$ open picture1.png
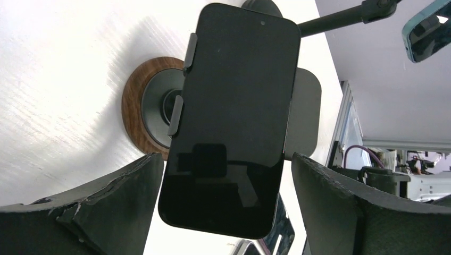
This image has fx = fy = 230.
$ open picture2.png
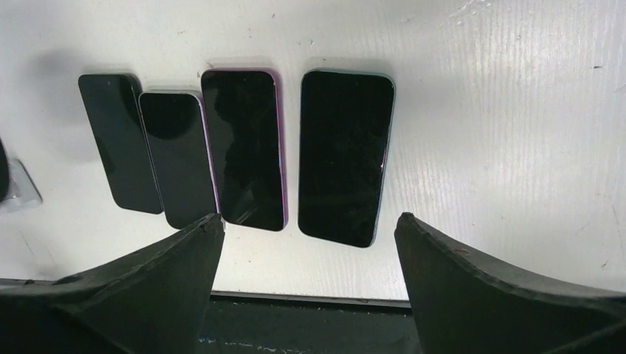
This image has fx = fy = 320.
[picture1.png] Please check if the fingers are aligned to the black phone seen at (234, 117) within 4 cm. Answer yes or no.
Yes.

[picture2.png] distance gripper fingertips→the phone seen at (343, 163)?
11.9 cm.

